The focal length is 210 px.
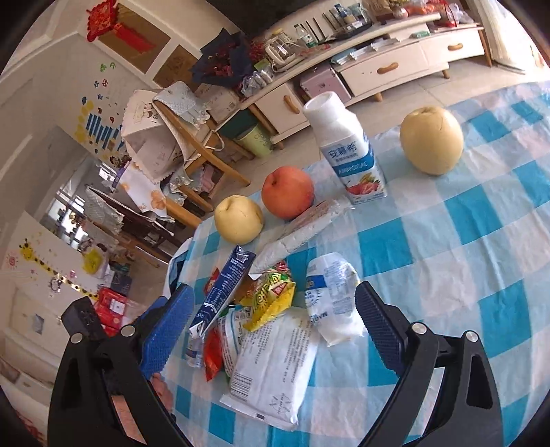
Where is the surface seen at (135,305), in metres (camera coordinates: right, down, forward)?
(-1.737, 0.966, 2.066)

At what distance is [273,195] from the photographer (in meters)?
0.285

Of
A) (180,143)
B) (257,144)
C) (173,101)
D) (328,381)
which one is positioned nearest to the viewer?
(328,381)

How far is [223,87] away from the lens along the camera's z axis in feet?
3.902

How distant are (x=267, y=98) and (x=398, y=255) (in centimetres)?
124.2

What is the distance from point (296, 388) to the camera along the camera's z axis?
0.164m

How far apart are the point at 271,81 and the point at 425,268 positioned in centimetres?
125.0

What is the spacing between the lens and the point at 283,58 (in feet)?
3.094

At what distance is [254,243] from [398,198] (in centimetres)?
23.1

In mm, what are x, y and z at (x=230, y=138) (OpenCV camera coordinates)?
(-351, -674, 1477)

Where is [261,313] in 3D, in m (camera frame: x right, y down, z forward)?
(-0.016, 0.090, 0.211)

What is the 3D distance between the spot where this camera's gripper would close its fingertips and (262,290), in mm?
101

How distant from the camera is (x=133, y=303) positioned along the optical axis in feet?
7.172

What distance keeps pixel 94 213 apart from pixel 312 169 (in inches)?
59.75

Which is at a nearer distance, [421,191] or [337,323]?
[337,323]

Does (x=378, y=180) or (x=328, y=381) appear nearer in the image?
(x=328, y=381)

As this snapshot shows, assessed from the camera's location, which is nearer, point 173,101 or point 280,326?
point 280,326

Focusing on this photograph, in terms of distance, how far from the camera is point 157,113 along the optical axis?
1.015 meters

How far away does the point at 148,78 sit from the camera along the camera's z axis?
1.182 meters

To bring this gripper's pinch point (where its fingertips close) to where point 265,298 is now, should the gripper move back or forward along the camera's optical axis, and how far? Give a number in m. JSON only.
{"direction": "forward", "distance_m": 0.090}

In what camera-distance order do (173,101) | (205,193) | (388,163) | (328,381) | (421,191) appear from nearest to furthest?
1. (328,381)
2. (421,191)
3. (388,163)
4. (173,101)
5. (205,193)

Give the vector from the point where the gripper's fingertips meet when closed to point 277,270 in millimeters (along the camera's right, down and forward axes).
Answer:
(1, 15, 122)

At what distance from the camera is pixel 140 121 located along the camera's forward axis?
0.974m

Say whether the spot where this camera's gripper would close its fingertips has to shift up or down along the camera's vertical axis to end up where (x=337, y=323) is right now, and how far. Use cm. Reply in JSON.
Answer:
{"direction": "down", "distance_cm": 5.1}

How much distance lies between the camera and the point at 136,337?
0.060 metres

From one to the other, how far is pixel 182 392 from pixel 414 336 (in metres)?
0.391

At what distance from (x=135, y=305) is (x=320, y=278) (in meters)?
2.731
